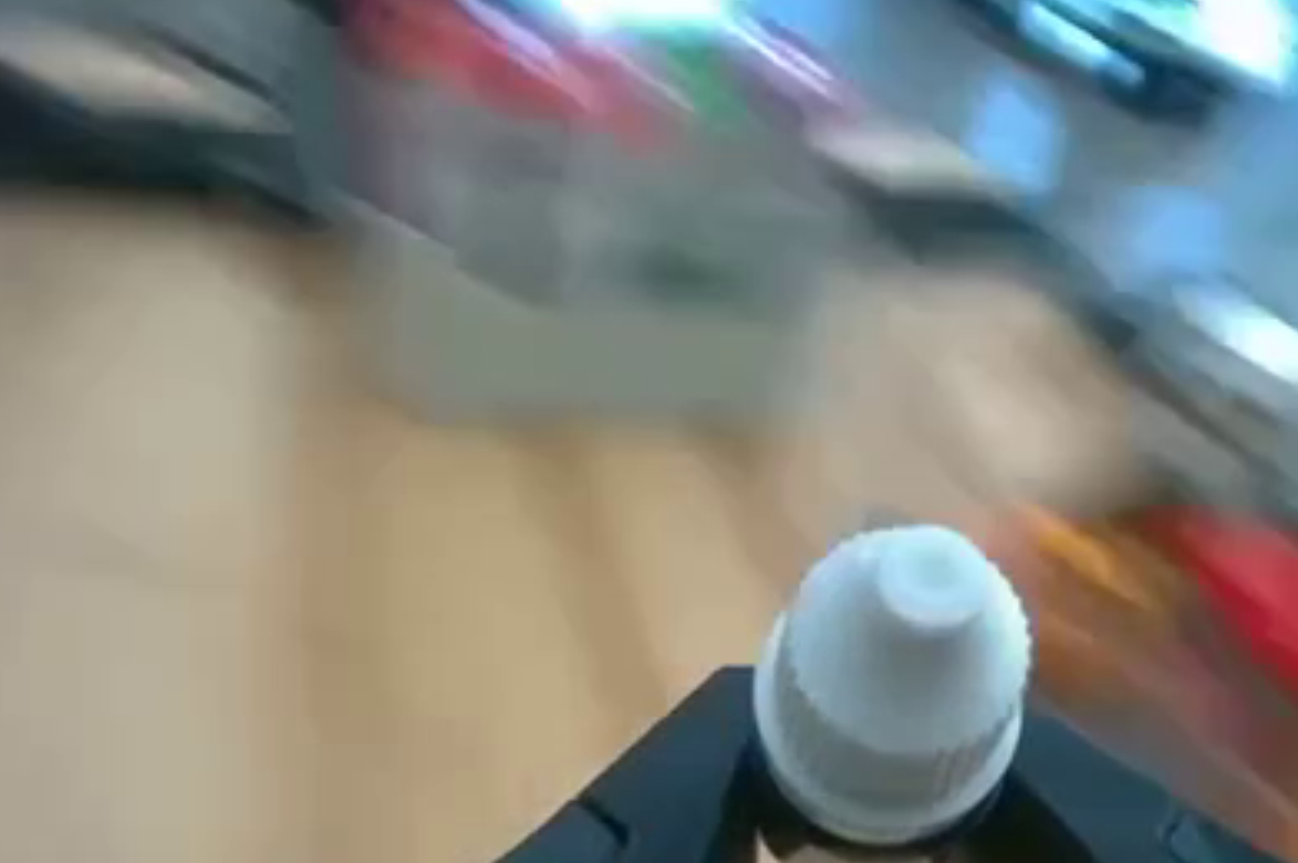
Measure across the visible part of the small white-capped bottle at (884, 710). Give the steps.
Actual size ≈ 2.1 cm
Edges: (755, 710), (1024, 710)
Size in pixels = 1024 − 755 = 269 px
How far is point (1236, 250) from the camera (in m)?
3.156
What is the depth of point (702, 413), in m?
0.439
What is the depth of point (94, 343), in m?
0.400
